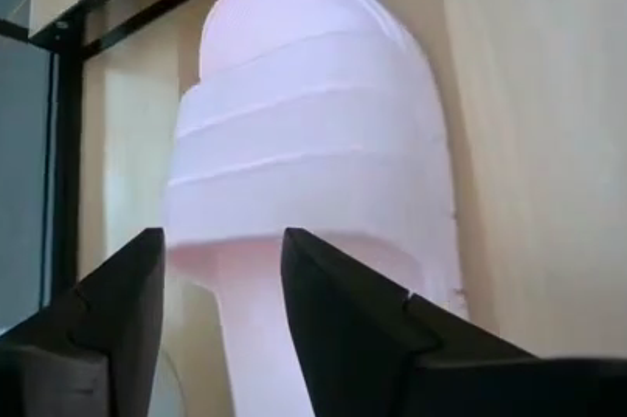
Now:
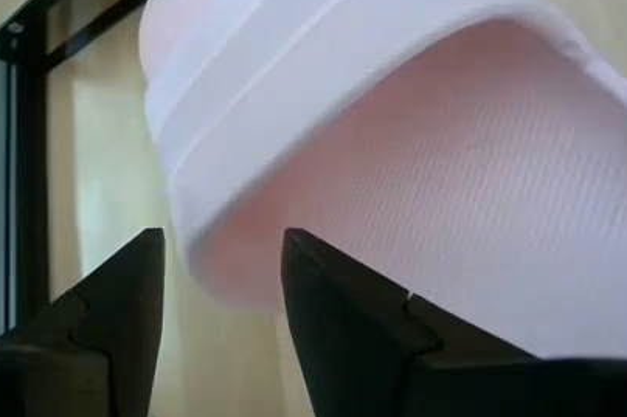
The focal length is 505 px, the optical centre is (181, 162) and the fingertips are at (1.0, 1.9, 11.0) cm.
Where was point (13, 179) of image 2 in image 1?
[52, 152]
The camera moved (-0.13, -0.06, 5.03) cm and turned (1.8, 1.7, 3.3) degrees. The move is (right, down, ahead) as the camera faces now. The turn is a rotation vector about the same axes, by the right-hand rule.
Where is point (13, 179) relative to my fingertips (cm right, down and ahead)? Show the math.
Match in image 1: (52, 152)
Lens distortion: small
Without the rotation = (52, 152) rotated by (-1.8, -1.7, -3.3) degrees = (36, 176)
Disparity in x = 36 − 13 = 23 px
Pixels from centre = 36 − 181 = -145 px
Depth = (focal length × move right − pixels from centre × move ahead) / disparity = (505 × (-0.13) − (-145) × 5.03) / 23 = (-65.65 − (-729.35)) / 23 = 663.7 / 23 = 28.9 cm
Right of the camera = (x − centre x) × depth / focal length = (13 − 181) × 28.9 / 505 = -9.6 cm
Down from the camera = (y − centre y) × depth / focal length = (179 − 162) × 28.9 / 505 = 1.0 cm
Offset = (right, down, depth) − fingertips = (-9.6, 1.0, 28.9) − (1.0, 1.9, 11.0) = (-10.6, -0.9, 17.9) cm
Is that point where the fingertips would close? no
